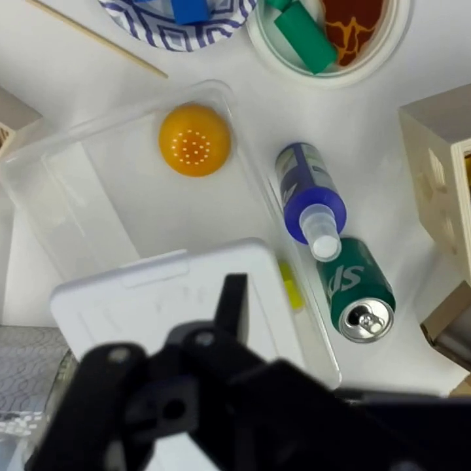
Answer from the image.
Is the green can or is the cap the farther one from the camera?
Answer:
The green can
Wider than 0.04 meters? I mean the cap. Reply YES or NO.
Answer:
NO
